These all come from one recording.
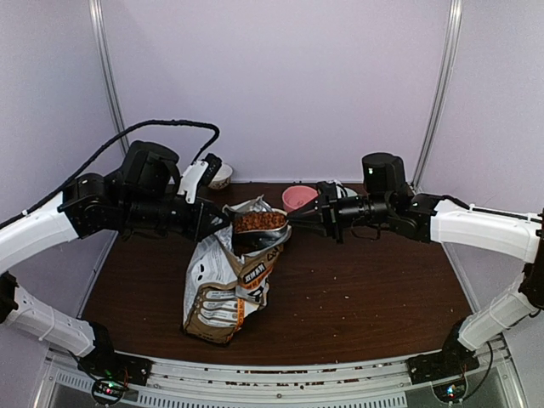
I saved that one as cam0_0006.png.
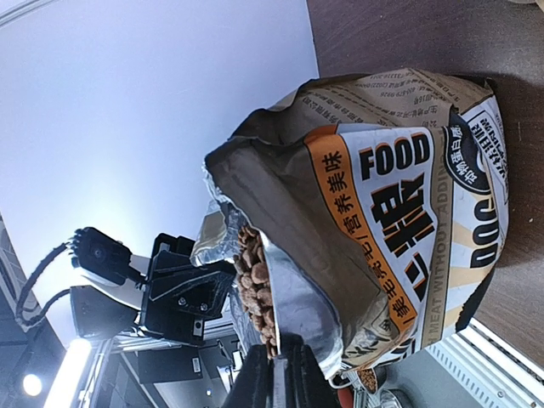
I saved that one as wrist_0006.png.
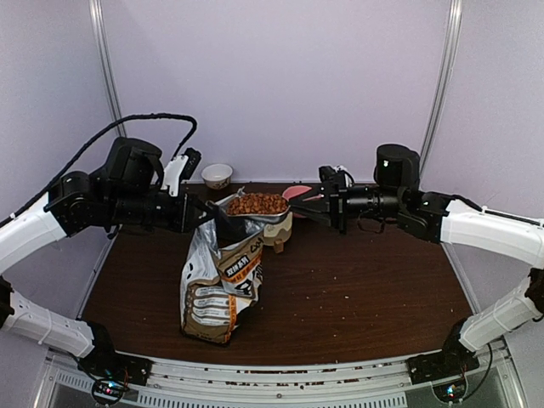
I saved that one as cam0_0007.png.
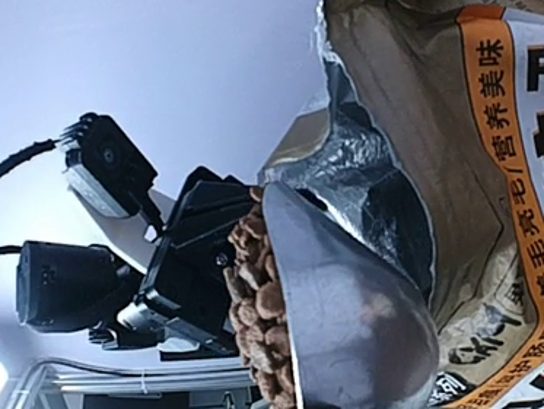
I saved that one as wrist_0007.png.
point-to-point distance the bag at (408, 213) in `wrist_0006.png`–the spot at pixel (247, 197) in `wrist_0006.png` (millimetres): 105
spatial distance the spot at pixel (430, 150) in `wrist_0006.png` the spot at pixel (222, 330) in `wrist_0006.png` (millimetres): 794
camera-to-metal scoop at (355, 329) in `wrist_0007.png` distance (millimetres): 96
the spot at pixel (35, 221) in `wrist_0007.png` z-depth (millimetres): 719
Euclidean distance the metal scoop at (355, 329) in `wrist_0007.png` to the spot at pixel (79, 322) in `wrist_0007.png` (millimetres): 258
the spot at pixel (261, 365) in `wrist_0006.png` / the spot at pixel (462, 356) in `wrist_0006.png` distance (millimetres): 411
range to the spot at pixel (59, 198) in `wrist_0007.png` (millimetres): 710
